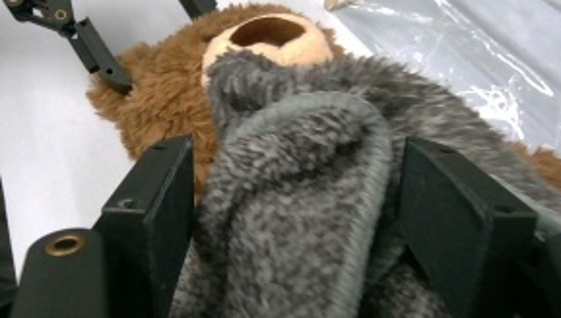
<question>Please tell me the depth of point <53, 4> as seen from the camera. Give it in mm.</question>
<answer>Estimated at 196 millimetres.</answer>
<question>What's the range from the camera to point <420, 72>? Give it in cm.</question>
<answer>About 34.0 centimetres.</answer>
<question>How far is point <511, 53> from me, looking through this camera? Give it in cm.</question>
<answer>Looks like 35.8 centimetres.</answer>
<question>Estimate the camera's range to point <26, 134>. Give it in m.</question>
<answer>0.289 metres or so.</answer>
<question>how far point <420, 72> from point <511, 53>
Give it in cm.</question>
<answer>8.5 centimetres</answer>
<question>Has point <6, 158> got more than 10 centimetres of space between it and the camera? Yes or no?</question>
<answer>yes</answer>
